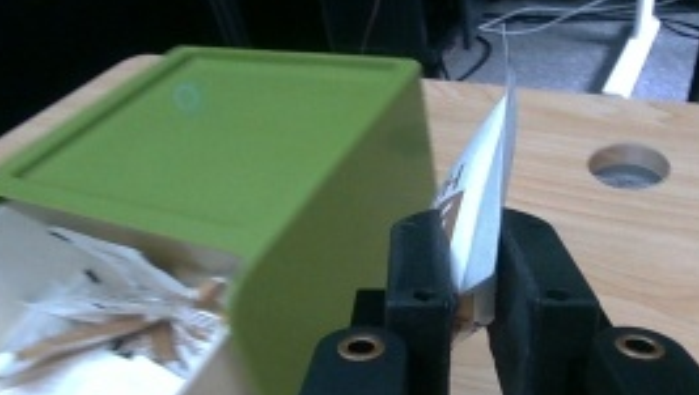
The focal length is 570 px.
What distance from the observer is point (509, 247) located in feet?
0.296

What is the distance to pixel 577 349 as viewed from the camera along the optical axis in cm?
7.3

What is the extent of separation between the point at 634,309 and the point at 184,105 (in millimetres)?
232

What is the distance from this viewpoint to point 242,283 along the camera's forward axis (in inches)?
6.13

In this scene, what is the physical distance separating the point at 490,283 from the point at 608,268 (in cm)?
22.9

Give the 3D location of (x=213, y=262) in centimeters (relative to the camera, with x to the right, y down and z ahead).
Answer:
(-4.5, 2.2, 19.7)

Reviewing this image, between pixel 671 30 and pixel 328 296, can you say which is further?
pixel 671 30

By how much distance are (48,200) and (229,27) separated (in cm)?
146.5

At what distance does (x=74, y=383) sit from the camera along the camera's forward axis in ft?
0.627

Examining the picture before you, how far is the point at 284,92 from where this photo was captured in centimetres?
24.9

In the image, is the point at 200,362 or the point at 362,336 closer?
the point at 362,336

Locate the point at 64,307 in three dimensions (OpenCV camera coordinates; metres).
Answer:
(-0.117, 0.046, 0.245)

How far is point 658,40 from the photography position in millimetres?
1676

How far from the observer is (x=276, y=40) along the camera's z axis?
1763mm

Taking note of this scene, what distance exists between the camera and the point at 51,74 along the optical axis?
120.6 cm

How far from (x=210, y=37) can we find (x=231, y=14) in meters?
0.084

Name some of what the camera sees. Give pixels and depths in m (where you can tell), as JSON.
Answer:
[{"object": "small paper packet", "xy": [488, 189]}, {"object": "green lid", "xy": [221, 139], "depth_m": 0.227}]

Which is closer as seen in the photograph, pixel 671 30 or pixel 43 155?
pixel 43 155
